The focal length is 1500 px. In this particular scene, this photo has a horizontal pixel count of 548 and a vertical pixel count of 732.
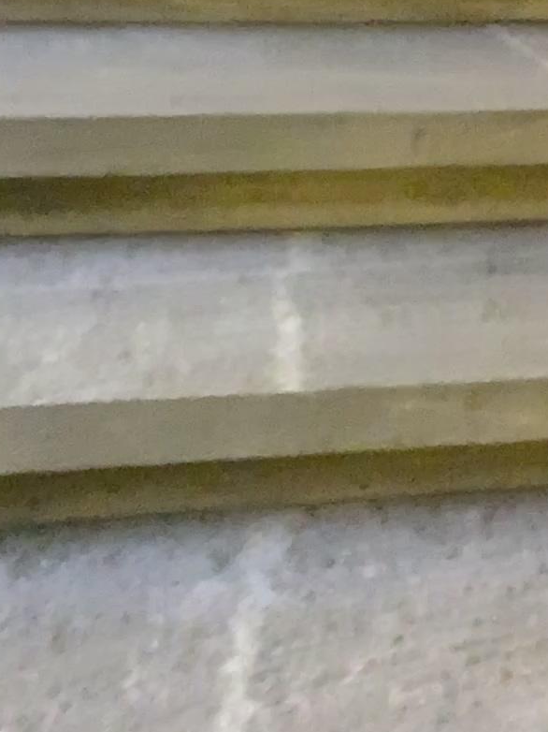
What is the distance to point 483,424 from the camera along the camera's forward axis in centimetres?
141

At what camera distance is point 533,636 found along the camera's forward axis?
1281 millimetres

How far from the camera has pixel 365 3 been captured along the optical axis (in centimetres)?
190

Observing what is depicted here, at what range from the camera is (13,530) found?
135cm

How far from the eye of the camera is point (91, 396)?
129 centimetres

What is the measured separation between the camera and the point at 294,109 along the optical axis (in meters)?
1.56

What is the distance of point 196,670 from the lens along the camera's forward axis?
1.21 metres

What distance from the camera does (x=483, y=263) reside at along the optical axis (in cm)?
161

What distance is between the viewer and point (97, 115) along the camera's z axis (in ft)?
4.97

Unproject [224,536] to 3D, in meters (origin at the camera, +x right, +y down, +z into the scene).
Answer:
(-0.05, 0.16, 1.38)
